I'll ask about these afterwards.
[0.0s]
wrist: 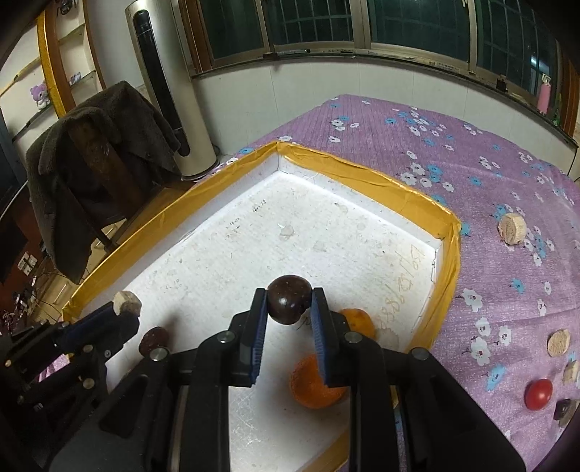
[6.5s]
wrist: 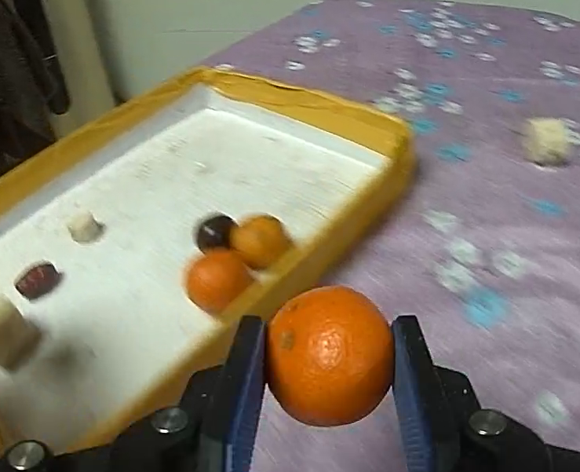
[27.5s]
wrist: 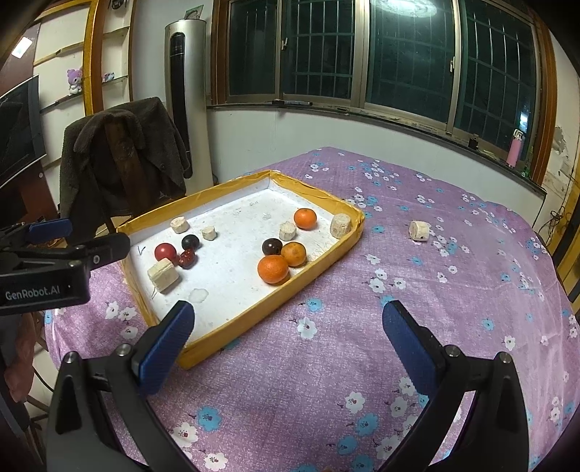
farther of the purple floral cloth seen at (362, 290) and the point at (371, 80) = point at (371, 80)
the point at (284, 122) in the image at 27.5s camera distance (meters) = 1.439
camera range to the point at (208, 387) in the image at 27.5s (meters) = 0.155
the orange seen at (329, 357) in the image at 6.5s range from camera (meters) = 0.100
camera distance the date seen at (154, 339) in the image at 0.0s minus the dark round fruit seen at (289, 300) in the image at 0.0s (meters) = 0.026
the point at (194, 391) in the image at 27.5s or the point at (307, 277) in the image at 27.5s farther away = point at (307, 277) in the image at 27.5s
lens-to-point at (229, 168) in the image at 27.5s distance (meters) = 1.989
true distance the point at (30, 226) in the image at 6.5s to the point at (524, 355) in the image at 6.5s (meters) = 0.339
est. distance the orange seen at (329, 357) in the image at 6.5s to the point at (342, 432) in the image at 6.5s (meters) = 0.115
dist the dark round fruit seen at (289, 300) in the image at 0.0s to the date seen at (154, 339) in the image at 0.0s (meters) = 0.113
